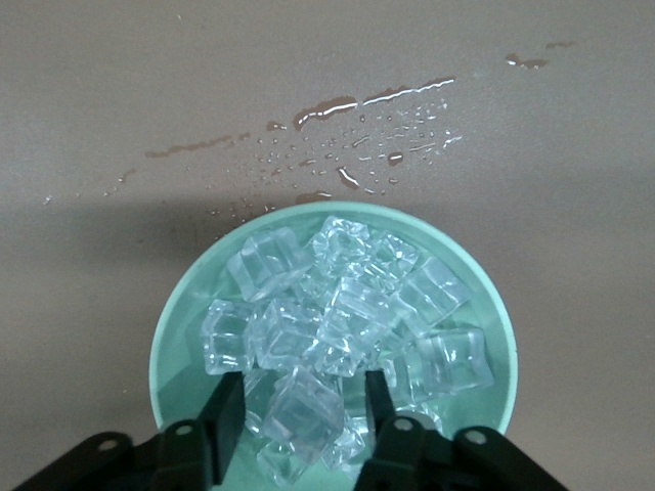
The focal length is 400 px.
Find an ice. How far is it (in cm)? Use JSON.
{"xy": [271, 260], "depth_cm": 15.1}
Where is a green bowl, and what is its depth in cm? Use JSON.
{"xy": [180, 384], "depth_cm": 15.1}
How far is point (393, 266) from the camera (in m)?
0.16
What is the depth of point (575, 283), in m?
0.19
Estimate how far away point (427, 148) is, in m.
0.18
